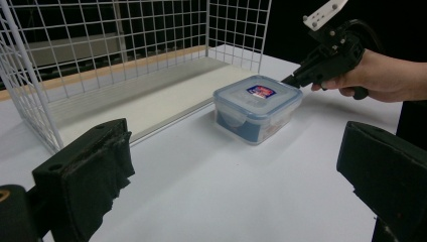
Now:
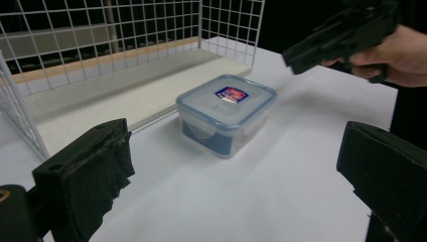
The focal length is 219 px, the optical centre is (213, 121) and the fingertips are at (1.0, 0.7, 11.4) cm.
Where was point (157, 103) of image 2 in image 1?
[168, 108]
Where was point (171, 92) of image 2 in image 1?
[182, 98]
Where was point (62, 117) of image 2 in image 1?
[79, 123]
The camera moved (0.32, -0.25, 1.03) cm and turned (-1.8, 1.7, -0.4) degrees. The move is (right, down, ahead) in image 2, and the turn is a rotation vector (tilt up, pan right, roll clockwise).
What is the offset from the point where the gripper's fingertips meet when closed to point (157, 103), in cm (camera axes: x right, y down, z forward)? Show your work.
In image 1: (168, 108)
Lens distortion: small
Without the rotation = (168, 108) rotated by (1.8, -1.7, 0.4) degrees = (161, 101)
Disparity in x = 161 − 157 = 4 px, too small to triangulate
Estimated depth ≈ 32.2 cm
Right of the camera = (x − centre x) × depth / focal length = (157 − 213) × 32.2 / 219 = -8.2 cm
Down from the camera = (y − centre y) × depth / focal length = (103 − 121) × 32.2 / 219 = -2.6 cm
Offset = (right, down, depth) − fingertips = (-8.2, -2.6, 32.2) − (1.0, 0.7, 11.4) = (-9.2, -3.3, 20.8) cm
Is that point where the fingertips would close? no
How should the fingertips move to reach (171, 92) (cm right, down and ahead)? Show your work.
In image 1: (182, 98)
Lens distortion: small
Without the rotation = (182, 98) rotated by (1.8, -1.7, 0.4) degrees = (175, 91)
Disparity in x = 175 − 171 = 4 px, too small to triangulate
Estimated depth ≈ 35.2 cm
Right of the camera = (x − centre x) × depth / focal length = (171 − 213) × 35.2 / 219 = -6.8 cm
Down from the camera = (y − centre y) × depth / focal length = (92 − 121) × 35.2 / 219 = -4.7 cm
Offset = (right, down, depth) − fingertips = (-6.8, -4.7, 35.2) − (1.0, 0.7, 11.4) = (-7.8, -5.4, 23.8) cm
Is that point where the fingertips would close? no
